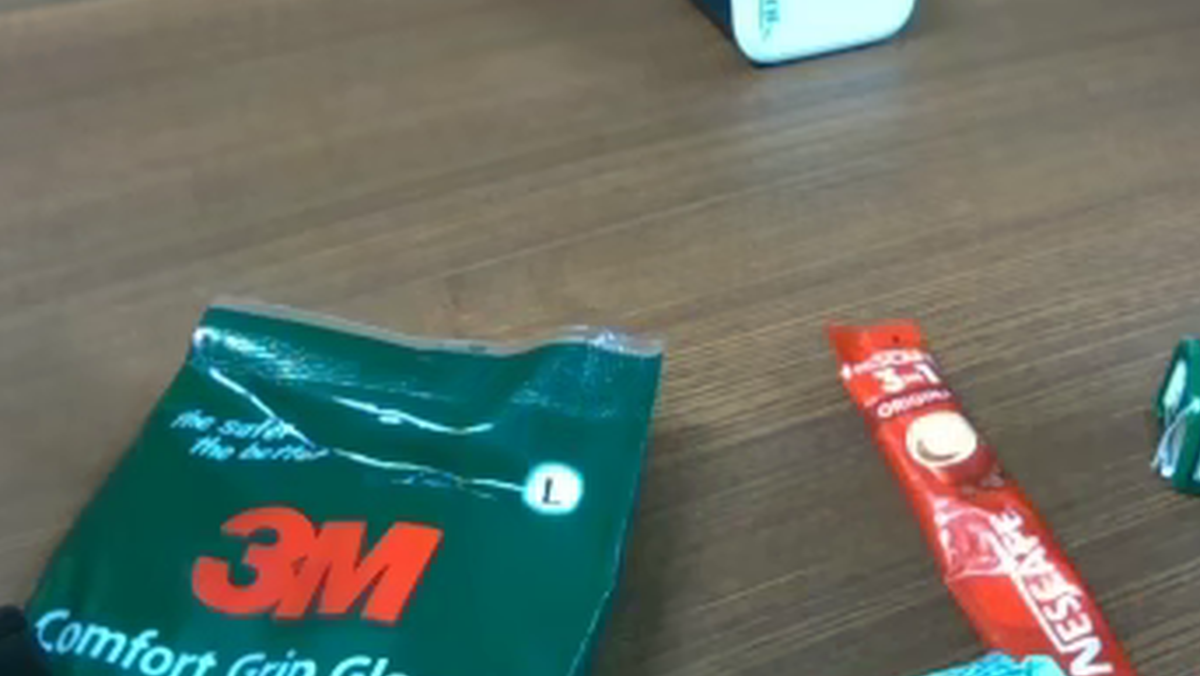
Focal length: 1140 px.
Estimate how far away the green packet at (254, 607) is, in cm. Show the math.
True size ≈ 13.3 cm
Endpoints: (37, 593), (599, 630)
Apparent size = √((599 − 37)² + (630 − 593)²) = 563 px
Distance from the camera = focal length × true size ÷ apparent size = 1140 × 13.3 ÷ 563 = 26.9 cm
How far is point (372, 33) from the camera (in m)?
0.518
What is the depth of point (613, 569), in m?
0.260
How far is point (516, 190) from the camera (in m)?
0.418
